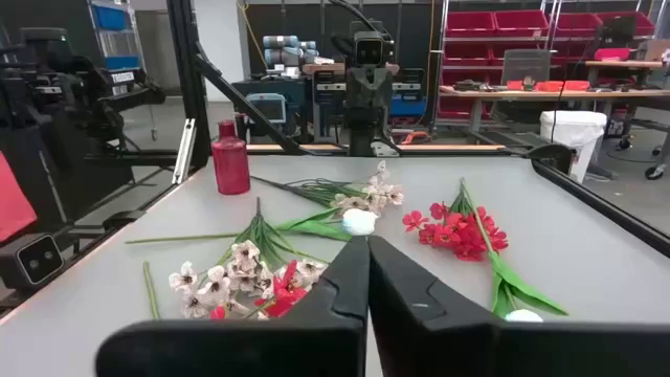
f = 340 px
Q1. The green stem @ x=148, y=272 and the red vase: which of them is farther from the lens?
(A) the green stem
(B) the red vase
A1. B

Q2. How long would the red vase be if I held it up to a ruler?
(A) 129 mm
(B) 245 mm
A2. A

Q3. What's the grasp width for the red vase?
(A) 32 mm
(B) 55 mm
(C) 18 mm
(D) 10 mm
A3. B

